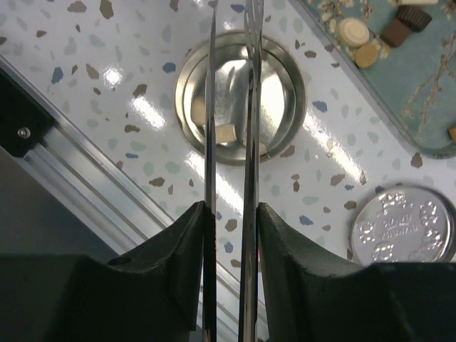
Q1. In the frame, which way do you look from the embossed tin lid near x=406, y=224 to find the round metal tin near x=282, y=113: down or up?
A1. Up.

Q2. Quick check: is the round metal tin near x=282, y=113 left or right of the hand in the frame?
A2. Right.

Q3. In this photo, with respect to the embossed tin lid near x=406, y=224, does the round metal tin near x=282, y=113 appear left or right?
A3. Left.

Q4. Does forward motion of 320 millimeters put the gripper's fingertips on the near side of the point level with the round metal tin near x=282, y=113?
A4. No.

